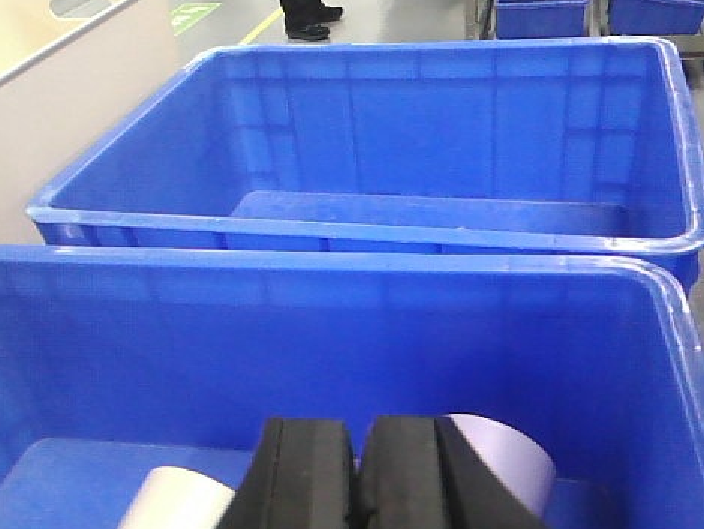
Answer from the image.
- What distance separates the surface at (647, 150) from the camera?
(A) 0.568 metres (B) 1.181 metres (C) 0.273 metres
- (A) 0.568 metres
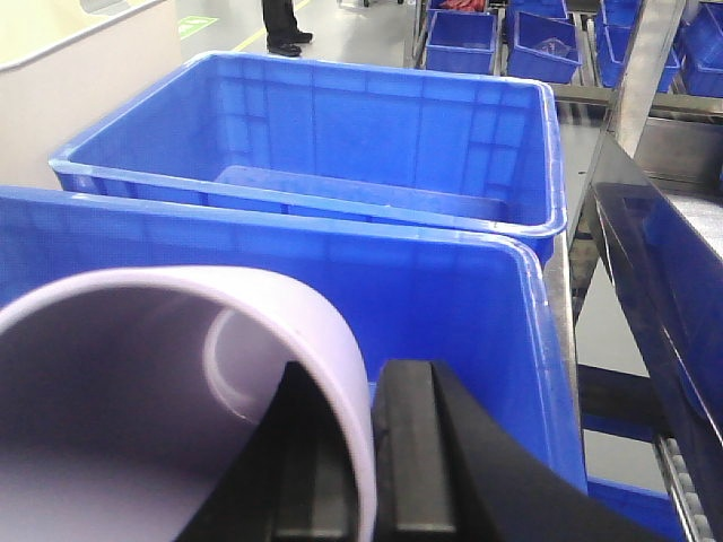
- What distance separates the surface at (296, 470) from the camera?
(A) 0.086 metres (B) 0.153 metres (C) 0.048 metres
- (A) 0.086 metres
